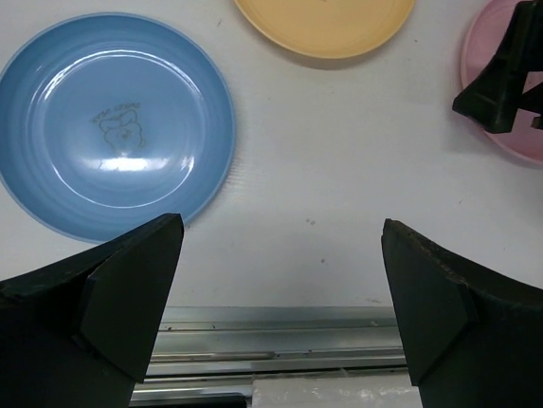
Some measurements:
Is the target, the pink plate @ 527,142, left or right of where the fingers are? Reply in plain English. The lateral correction needed for the pink plate @ 527,142 is to the right.
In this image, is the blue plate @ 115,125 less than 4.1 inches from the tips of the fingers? No.
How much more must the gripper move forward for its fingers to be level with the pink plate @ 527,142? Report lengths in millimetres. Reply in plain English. The fingertips would come level with the pink plate @ 527,142 after a forward move of 214 millimetres.
